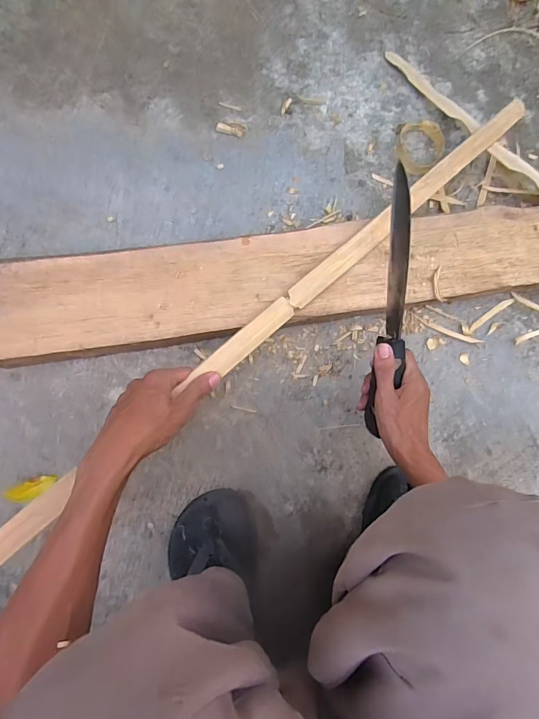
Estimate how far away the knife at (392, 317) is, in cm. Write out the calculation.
Edge pixels: (406, 172), (374, 436)
True size across the view ≈ 30.2 cm
Apparent size = √((406 - 374)² + (436 - 172)²) = 266 px
Focal length ≈ 400 px
Depth = focal length · true size / apparent size = 400 · 30.2 / 266 = 45.4 cm
